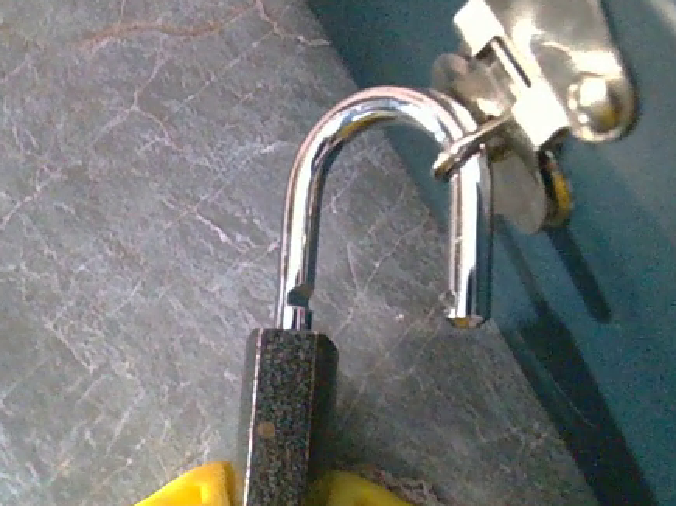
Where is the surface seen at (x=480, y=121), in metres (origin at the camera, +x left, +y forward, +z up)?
(-0.015, 0.067, 0.014)

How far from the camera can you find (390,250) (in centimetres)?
11.1

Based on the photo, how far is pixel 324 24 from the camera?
12.4 centimetres

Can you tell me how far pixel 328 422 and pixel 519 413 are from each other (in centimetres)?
4.1

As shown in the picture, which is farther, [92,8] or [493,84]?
[92,8]

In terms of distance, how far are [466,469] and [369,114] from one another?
60 millimetres

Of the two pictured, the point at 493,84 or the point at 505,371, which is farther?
the point at 505,371

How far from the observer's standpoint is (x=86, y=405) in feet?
0.340

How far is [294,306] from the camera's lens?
0.075 m

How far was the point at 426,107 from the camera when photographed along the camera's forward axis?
6.9 centimetres

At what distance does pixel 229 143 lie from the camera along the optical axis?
0.390ft

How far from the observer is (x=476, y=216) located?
65mm

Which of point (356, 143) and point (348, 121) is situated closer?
point (348, 121)

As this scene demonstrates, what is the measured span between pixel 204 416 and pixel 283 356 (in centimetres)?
3.8

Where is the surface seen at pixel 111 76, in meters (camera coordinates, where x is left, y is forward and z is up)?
(0.047, 0.125, 0.037)

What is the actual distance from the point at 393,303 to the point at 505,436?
2.9cm

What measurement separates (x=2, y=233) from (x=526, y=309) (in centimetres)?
9.7

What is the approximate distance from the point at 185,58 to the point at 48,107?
3.0cm

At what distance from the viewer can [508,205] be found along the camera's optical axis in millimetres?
73

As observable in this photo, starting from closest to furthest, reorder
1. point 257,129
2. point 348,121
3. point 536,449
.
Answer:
point 348,121, point 536,449, point 257,129

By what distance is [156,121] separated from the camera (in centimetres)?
12.1

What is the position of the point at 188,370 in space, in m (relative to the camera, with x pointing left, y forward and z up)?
(0.026, 0.105, -0.021)

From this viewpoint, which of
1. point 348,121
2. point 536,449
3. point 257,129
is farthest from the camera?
point 257,129
